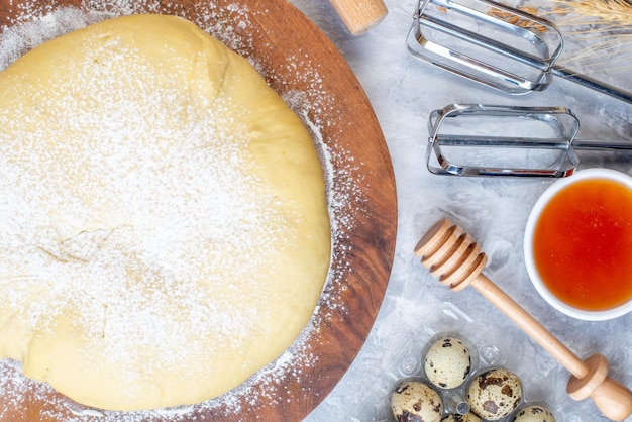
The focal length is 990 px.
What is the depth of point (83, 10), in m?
0.535
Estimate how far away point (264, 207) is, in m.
0.499
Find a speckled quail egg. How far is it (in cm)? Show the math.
Pixel: (447, 362)
Opposite edges: (442, 388), (452, 337)
Apparent size = √((452 − 442)² + (388 − 337)²) = 52 px
Real size ≈ 3.0 cm
Depth = focal length × real size ÷ apparent size = 990 × 3.0 ÷ 52 = 57.1 cm
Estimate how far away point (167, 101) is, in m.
0.492
